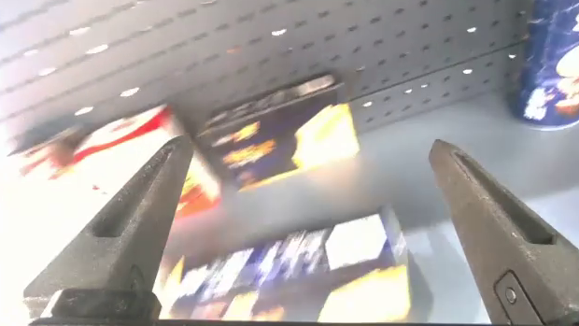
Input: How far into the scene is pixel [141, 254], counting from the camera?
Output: It's 7.8 centimetres away.
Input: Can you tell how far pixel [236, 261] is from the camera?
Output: Maybe 20.9 centimetres.
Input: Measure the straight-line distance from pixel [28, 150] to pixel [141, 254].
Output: My estimate is 35.5 centimetres.
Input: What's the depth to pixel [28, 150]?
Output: Around 33.0 centimetres.
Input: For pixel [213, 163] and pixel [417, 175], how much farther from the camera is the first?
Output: Pixel [213, 163] is 7.2 centimetres farther back.
